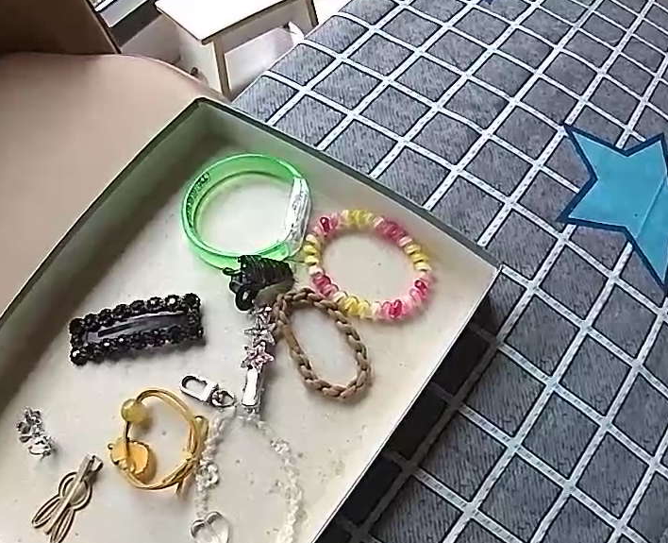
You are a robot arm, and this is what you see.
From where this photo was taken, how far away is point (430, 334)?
Estimated at 31.4cm.

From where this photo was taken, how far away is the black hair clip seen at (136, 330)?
Estimated at 30.8cm.

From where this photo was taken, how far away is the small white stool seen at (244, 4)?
Estimated at 98.9cm.

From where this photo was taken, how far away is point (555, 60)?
Estimated at 41.8cm.

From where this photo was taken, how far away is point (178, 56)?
Estimated at 116.0cm.

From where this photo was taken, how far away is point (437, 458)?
Estimated at 28.7cm.

